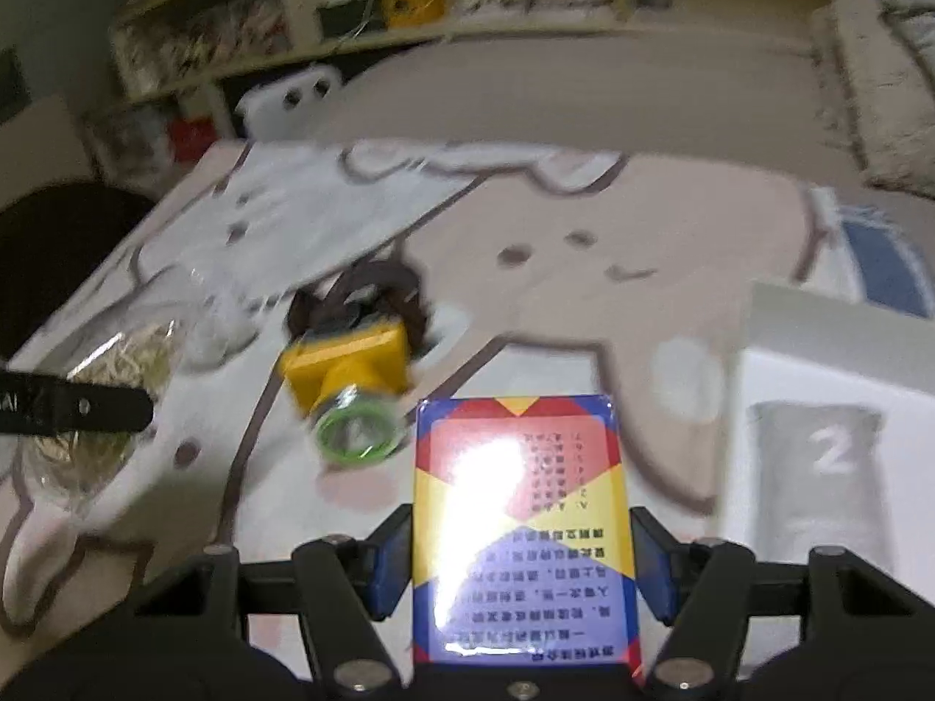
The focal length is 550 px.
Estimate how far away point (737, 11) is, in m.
0.903
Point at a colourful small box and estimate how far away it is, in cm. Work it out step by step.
Position in the image: (522, 520)
Edge pixels: (414, 536), (630, 536)
Apparent size = 630 - 414 = 216 px
Real size: about 4.8 cm
Depth = focal length * real size / apparent size = 550 * 4.8 / 216 = 12.2 cm
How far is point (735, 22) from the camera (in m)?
0.849
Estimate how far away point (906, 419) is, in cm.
27.3
